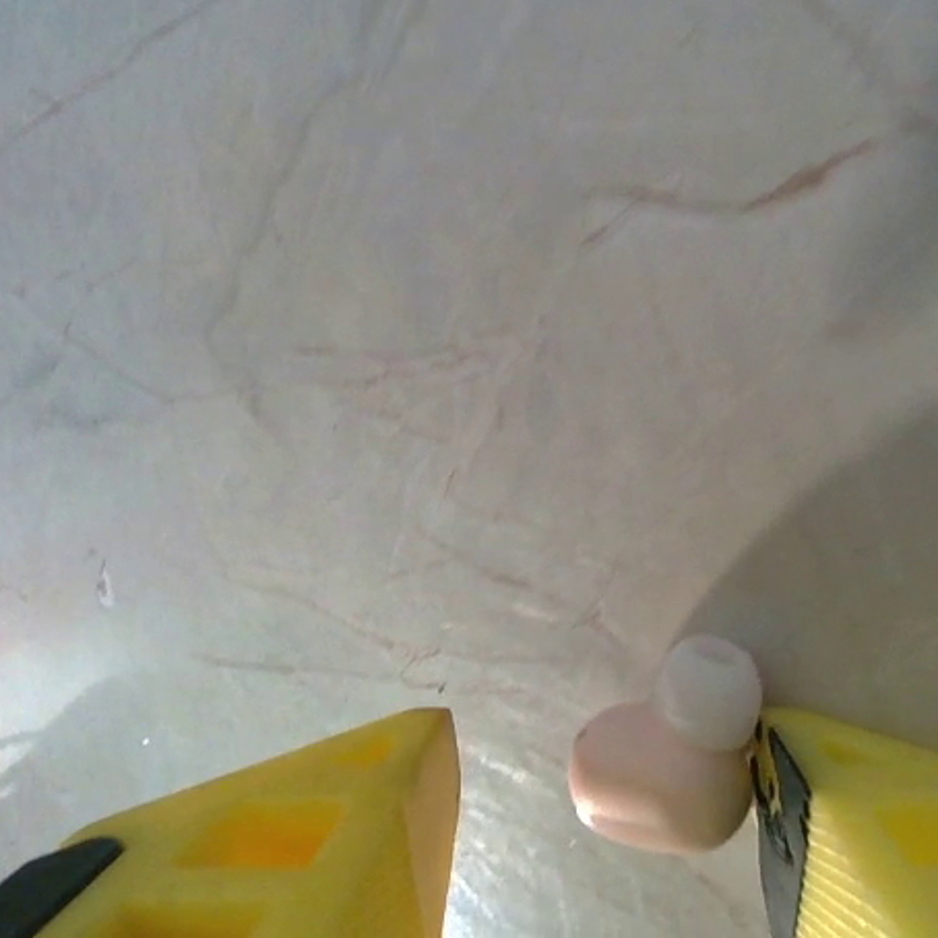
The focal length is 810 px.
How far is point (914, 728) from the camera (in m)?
0.083
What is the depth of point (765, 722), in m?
0.086
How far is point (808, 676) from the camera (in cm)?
8.8
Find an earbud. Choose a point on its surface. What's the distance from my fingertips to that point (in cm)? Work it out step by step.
Where the fingertips would meet: at (604, 751), depth: about 9.3 cm
Earbud: at (658, 767), depth: about 9.1 cm
Forward = object depth - fingertip depth = 9.1 - 9.3 = -0.2 cm
Right of the fingertips: about 0.6 cm
Down from the fingertips: about 0.1 cm
Distance = sqrt(forward^2 + right^2 + down^2) = sqrt((-0.2)^2 + 0.6^2 + 0.1^2) = 0.6 cm
